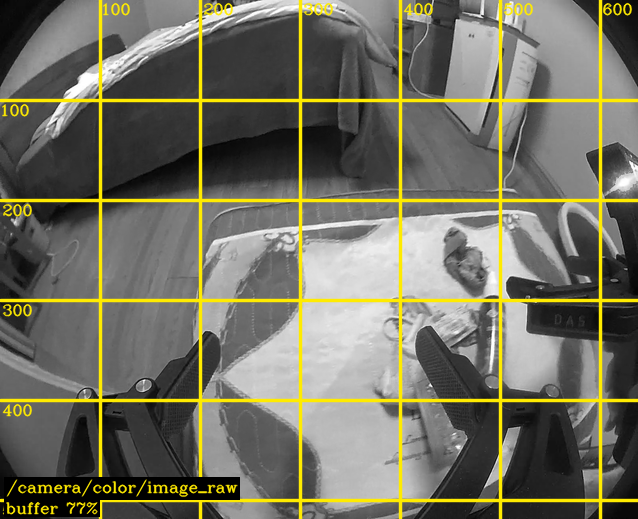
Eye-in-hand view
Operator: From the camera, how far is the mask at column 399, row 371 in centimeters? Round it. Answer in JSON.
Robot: {"estimate_cm": 18}
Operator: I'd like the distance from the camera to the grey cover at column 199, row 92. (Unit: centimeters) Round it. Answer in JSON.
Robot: {"estimate_cm": 50}
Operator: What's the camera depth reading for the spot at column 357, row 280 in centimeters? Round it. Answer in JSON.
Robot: {"estimate_cm": 26}
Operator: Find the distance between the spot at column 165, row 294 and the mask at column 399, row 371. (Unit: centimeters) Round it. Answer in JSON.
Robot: {"estimate_cm": 57}
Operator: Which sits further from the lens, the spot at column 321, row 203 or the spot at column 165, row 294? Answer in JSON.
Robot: {"estimate": "spot at column 165, row 294"}
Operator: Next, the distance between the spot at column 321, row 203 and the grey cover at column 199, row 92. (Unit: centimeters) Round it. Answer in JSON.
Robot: {"estimate_cm": 56}
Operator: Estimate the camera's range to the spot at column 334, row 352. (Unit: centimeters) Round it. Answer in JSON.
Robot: {"estimate_cm": 22}
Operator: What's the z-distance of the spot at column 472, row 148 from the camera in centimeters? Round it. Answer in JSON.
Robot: {"estimate_cm": 81}
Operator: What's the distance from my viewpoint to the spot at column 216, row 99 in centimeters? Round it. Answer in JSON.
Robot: {"estimate_cm": 53}
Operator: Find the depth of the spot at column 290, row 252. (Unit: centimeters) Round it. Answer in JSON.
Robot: {"estimate_cm": 28}
